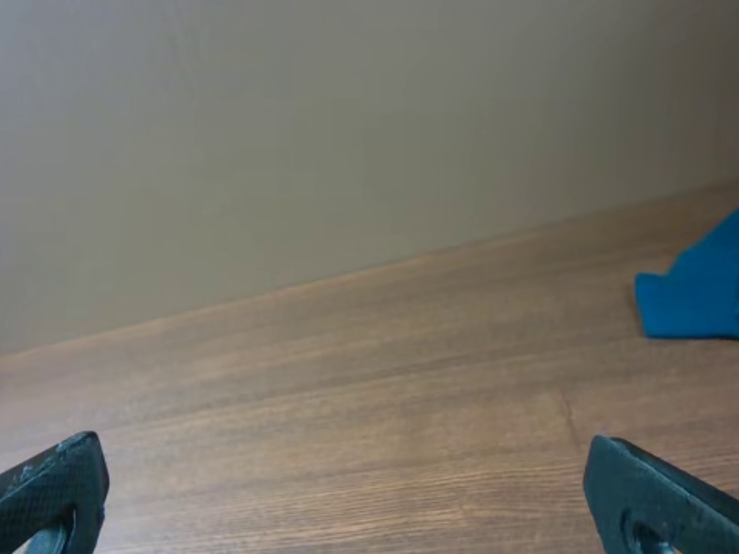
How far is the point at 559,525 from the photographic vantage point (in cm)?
27.0

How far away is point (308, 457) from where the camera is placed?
0.366 m

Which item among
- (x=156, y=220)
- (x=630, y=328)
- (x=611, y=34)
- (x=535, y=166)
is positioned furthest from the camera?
(x=156, y=220)

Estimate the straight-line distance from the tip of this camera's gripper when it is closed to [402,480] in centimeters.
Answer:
25.1

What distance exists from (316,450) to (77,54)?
475 mm

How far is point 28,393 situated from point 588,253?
663 millimetres

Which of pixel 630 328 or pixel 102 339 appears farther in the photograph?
pixel 102 339

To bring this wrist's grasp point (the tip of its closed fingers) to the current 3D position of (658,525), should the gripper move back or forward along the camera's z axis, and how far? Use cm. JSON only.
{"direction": "back", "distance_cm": 1.9}

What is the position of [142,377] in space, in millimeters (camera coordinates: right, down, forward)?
(-251, 111, 544)

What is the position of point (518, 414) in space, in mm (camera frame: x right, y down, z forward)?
(103, 96, 349)

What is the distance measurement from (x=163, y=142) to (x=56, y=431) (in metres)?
0.327

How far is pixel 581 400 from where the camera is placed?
13.58 inches

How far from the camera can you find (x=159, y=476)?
1.283ft

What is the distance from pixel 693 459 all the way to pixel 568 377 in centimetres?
9.7

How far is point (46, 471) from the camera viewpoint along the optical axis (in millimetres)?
75

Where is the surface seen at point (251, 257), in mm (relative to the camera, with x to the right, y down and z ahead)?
(-149, -24, 629)

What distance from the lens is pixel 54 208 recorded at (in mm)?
606

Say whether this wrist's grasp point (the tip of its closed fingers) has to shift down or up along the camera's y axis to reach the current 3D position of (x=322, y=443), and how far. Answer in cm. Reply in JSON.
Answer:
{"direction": "down", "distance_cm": 9.1}

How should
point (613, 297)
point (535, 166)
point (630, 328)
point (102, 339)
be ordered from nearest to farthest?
1. point (630, 328)
2. point (613, 297)
3. point (535, 166)
4. point (102, 339)

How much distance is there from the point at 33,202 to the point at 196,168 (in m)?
0.220

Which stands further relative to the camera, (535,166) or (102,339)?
(102,339)

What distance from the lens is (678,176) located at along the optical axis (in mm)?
555

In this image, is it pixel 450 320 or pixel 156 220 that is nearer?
pixel 450 320

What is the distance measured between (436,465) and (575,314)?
19.1cm

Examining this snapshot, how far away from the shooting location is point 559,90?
515mm

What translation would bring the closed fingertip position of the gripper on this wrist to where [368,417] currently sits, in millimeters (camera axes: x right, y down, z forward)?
(2, 75, 293)

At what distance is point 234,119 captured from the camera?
543 millimetres
